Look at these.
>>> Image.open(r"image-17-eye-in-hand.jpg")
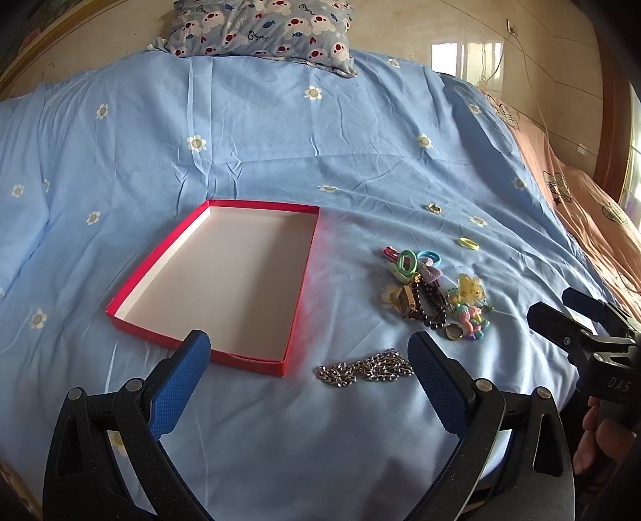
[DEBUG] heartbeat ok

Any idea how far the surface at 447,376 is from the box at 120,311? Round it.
31 cm
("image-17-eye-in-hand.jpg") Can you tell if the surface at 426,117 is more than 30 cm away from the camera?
yes
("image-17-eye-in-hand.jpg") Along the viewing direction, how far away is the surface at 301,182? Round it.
52 cm
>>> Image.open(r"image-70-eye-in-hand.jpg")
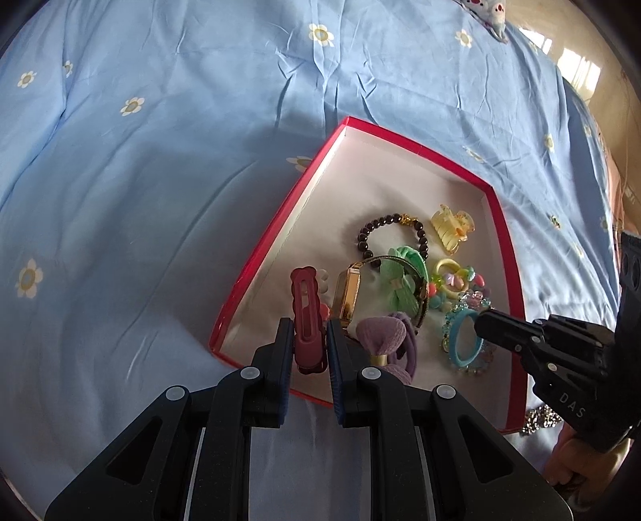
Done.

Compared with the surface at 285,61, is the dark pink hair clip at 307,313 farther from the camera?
no
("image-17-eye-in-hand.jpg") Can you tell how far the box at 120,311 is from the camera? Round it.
23 cm
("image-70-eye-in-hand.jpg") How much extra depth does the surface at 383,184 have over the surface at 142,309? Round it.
11 cm
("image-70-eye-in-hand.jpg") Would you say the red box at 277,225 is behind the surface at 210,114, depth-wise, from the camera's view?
no
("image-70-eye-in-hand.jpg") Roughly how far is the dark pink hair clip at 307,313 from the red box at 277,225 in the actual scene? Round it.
6 cm
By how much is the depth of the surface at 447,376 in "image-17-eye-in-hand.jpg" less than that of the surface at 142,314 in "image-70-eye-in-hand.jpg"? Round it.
5 cm
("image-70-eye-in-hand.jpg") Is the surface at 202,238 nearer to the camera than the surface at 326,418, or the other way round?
the surface at 326,418
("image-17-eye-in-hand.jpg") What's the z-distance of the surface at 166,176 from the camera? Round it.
48 cm
